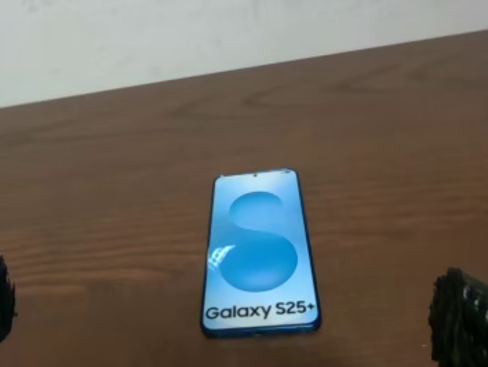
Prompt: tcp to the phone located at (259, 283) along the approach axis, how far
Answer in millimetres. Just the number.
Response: 153

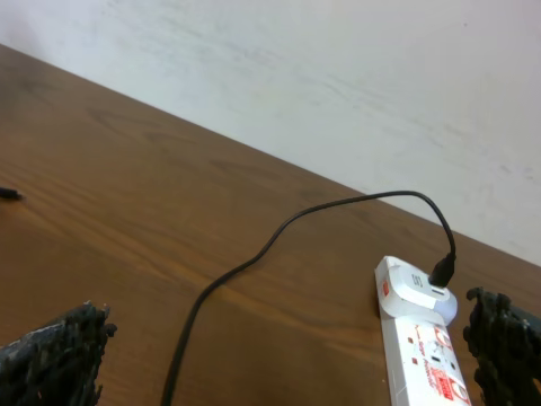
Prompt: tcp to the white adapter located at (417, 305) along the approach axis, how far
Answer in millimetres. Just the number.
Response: 195

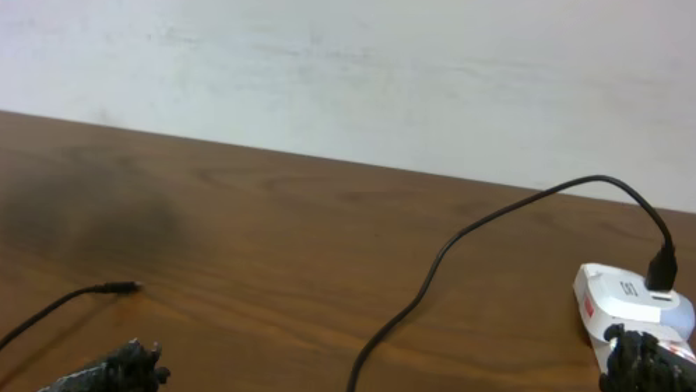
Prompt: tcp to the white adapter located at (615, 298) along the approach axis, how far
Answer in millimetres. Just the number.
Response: 194

